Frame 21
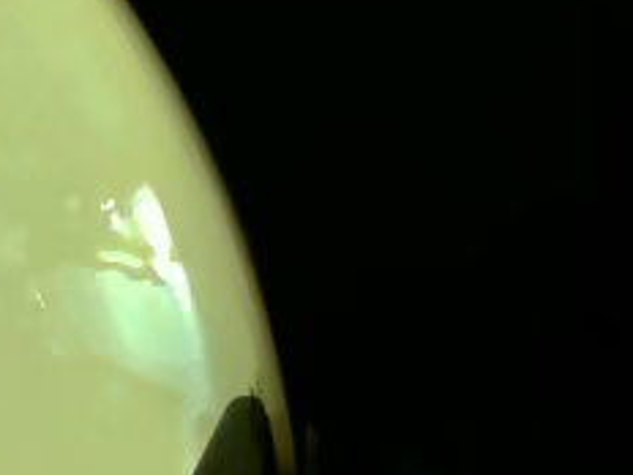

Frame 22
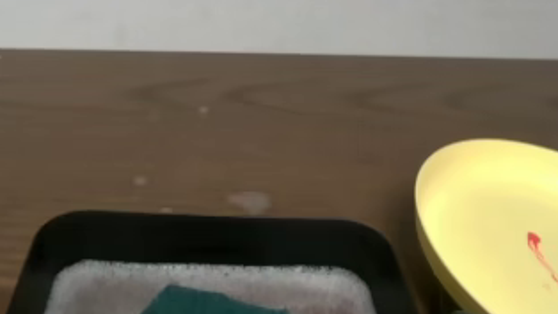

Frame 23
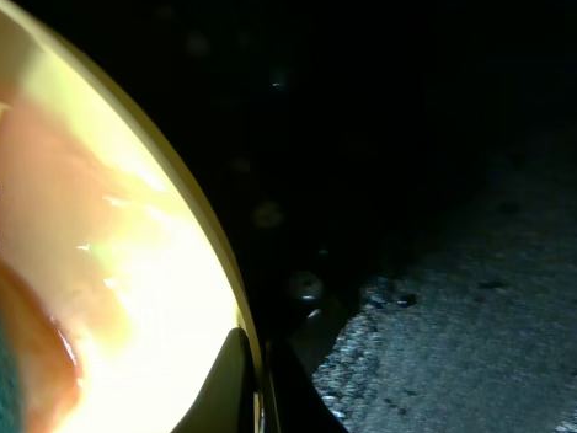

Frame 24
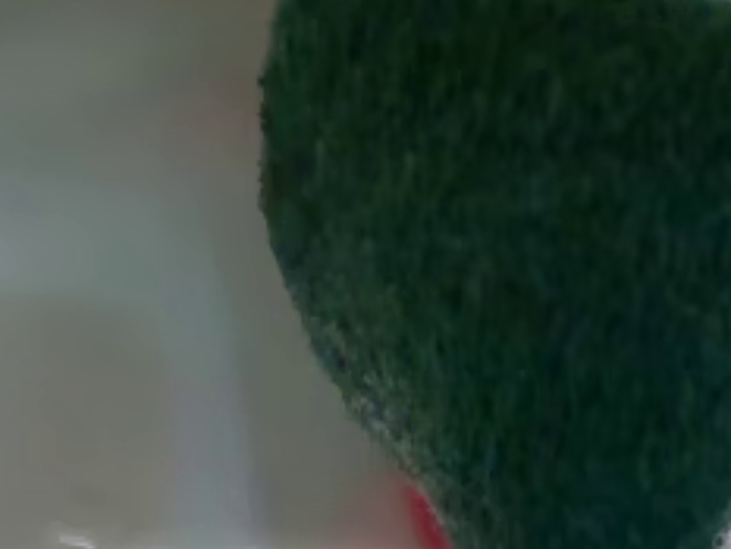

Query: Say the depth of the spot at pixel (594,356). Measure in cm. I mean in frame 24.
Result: About 7.1 centimetres.
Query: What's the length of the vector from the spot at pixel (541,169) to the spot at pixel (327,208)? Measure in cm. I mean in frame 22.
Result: About 14.0 centimetres.
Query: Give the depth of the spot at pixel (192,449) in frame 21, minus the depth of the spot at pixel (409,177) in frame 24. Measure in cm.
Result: 3.4 centimetres.
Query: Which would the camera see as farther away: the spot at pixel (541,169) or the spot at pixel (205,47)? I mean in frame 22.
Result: The spot at pixel (205,47).
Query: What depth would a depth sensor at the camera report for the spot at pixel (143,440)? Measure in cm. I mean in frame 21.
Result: About 10.9 centimetres.
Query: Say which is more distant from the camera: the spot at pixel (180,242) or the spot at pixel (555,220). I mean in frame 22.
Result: The spot at pixel (555,220).
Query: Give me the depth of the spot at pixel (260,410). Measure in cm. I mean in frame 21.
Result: About 9.0 centimetres.
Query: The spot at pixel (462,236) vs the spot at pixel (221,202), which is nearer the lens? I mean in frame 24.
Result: The spot at pixel (462,236).
